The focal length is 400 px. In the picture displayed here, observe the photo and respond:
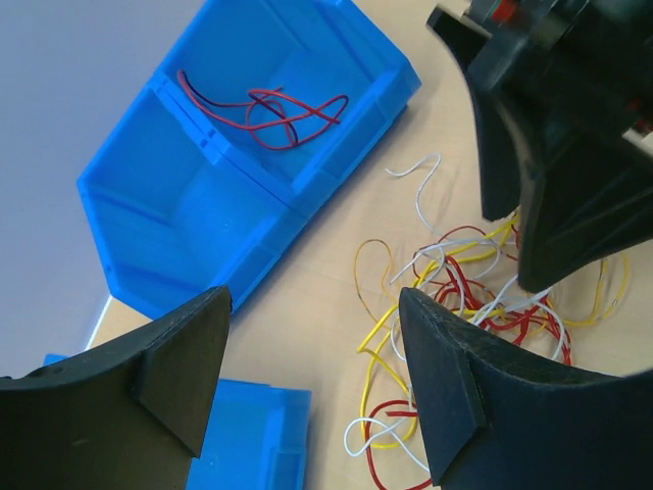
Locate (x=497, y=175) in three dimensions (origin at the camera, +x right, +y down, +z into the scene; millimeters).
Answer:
(96, -43, 228)

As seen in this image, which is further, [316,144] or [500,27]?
[316,144]

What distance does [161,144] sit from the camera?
1.542 ft

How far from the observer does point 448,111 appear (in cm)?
34.2

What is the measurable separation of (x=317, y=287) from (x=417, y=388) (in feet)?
0.786

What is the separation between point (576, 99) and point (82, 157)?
534 millimetres

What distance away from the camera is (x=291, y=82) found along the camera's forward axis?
18.53 inches

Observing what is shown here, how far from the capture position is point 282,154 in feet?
1.432

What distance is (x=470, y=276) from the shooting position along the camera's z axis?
0.939 ft

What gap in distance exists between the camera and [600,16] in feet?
0.396

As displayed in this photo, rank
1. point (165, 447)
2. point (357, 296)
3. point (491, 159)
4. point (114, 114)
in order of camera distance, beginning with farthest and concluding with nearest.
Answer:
point (114, 114) > point (357, 296) > point (491, 159) > point (165, 447)

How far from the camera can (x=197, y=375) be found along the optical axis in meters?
0.112

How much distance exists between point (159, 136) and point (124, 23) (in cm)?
15.9

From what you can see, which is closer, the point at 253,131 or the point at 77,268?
the point at 253,131

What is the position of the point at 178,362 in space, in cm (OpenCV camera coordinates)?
(-3.7, 2.8, 9.8)

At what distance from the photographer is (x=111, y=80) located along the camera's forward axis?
1.616 ft

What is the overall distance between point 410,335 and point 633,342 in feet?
0.578
